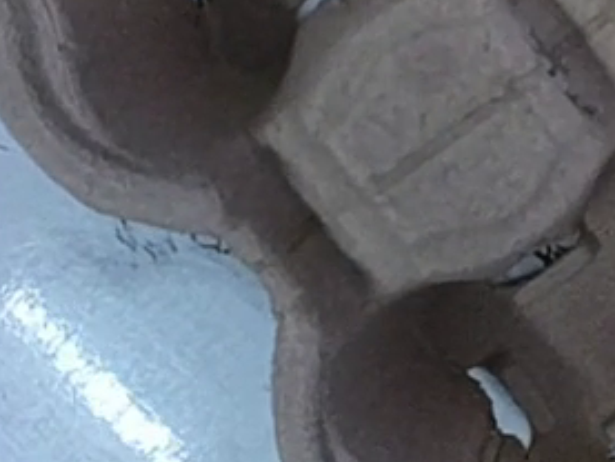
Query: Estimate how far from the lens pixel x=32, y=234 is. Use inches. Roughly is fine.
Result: 6 in
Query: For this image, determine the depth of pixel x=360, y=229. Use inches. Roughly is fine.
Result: 4 in
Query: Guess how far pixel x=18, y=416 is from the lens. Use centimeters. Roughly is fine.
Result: 17 cm
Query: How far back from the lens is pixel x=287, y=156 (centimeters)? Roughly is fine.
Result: 10 cm
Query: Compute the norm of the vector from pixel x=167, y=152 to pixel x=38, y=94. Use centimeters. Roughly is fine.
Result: 2 cm
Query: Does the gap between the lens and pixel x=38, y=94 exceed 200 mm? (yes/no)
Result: no
